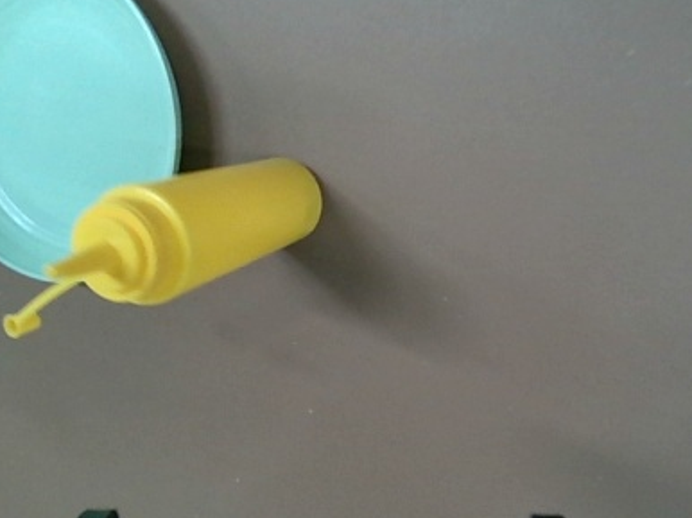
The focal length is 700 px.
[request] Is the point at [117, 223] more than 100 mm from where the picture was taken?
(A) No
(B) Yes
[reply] (B) Yes
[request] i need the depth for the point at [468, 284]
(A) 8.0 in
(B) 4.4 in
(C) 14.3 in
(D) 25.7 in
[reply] (C) 14.3 in
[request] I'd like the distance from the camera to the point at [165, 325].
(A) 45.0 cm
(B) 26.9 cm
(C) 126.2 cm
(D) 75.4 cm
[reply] (A) 45.0 cm
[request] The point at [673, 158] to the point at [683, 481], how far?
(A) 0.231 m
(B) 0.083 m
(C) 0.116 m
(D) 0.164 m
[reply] (D) 0.164 m
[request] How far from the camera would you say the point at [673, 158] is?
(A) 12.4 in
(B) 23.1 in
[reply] (A) 12.4 in
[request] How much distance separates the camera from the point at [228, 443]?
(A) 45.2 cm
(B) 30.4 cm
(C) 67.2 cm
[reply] (A) 45.2 cm
